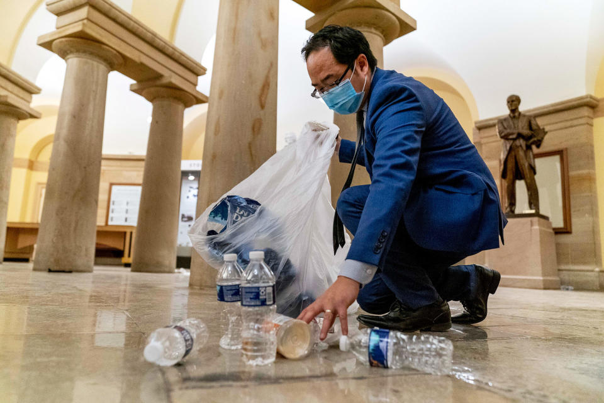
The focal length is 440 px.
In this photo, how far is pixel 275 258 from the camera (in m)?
1.84

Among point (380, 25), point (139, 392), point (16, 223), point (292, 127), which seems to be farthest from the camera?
point (292, 127)

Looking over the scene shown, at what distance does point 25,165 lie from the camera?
48.7 ft

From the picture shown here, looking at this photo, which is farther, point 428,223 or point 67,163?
point 67,163

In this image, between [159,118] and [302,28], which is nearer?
[159,118]

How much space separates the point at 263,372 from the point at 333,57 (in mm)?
1229

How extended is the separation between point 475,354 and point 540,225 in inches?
260

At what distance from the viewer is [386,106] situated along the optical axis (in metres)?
1.51

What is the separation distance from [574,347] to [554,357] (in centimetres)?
28

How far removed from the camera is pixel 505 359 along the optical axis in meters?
1.28

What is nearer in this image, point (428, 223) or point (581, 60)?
point (428, 223)

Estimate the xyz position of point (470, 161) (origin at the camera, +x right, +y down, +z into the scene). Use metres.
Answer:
(0.63, -0.15, 1.62)

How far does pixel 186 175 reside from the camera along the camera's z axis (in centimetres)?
1240

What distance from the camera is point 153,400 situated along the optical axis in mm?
828

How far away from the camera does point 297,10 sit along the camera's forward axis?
444 inches

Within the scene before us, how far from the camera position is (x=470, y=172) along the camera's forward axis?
5.14 feet

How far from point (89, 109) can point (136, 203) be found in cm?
851

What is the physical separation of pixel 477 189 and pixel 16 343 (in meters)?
1.51

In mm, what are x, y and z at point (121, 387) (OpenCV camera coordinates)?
(-369, 380, 893)

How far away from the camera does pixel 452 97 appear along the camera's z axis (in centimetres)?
1137

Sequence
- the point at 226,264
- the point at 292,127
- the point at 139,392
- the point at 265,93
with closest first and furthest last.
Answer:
the point at 139,392 → the point at 226,264 → the point at 265,93 → the point at 292,127

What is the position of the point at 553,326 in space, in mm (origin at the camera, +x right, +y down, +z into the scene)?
(1218, 605, 2117)

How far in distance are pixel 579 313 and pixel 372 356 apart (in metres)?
2.45
